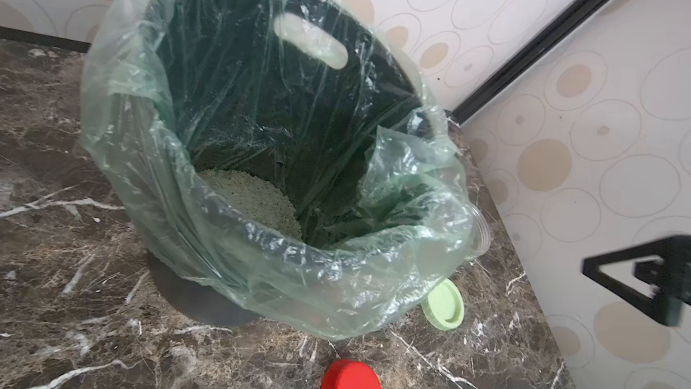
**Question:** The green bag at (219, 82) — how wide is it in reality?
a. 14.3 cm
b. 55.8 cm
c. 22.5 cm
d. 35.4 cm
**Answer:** c

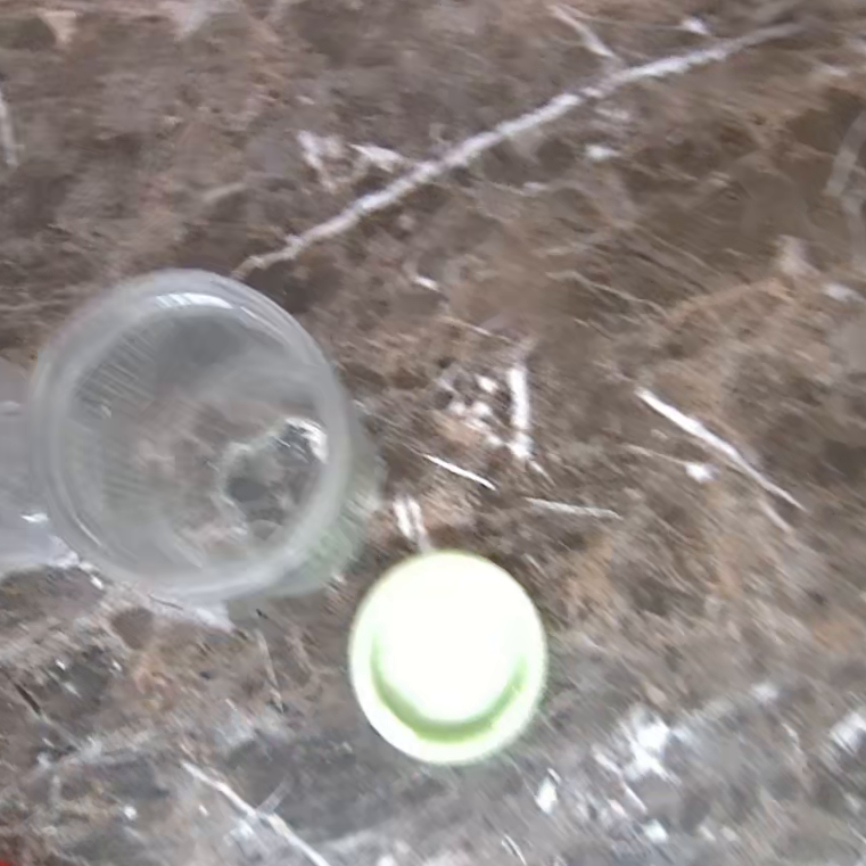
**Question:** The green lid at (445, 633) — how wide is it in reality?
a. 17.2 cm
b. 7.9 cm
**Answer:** b

